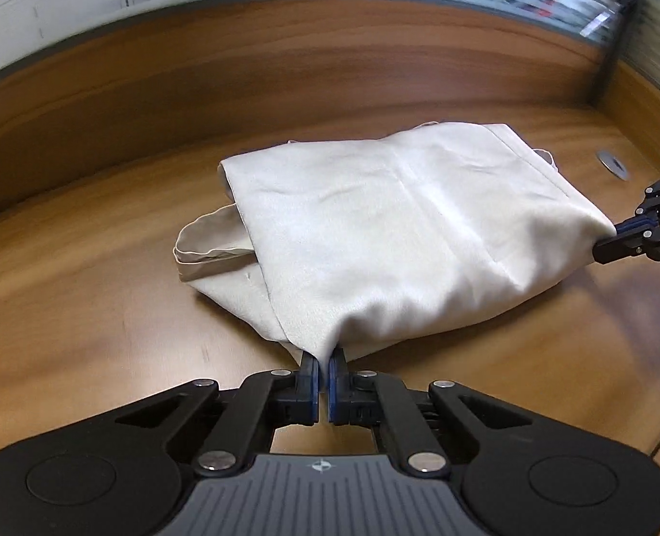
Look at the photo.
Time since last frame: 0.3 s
**Question:** between the wooden desk at (68, 313) and point (234, 442) which is further from camera
**Answer:** wooden desk at (68, 313)

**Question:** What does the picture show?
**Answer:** It shows two black grippers holding a cream-coloured cloth over a wooden surface.

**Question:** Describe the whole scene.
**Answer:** A folded, off-white piece of fabric lies on a brown wooden surface with a raised wooden edge behind it. A black two-fingered gripper in the foreground pinches the near edge of the fabric, while another black gripper holds its right corner. A small round grey disc lies on the wood at the upper right.

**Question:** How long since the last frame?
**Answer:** It has been 0.3 s since the last frame.

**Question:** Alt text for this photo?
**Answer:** A black robot gripper pinches the edge of a cream cloth on a wooden surface.

